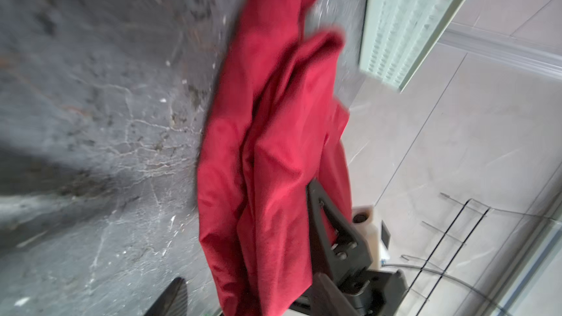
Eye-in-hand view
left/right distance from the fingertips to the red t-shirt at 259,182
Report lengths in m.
right: 0.006 meters

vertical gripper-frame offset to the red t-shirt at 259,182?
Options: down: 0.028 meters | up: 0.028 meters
up: 0.028 meters

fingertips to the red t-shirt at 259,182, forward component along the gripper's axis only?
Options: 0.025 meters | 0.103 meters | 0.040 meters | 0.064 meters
0.040 meters

